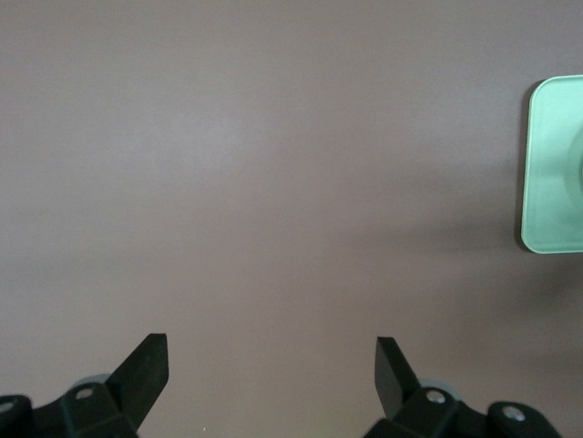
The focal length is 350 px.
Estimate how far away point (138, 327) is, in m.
0.62
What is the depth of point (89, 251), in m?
0.60
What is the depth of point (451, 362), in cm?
60.3
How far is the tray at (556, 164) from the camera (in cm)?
53.3
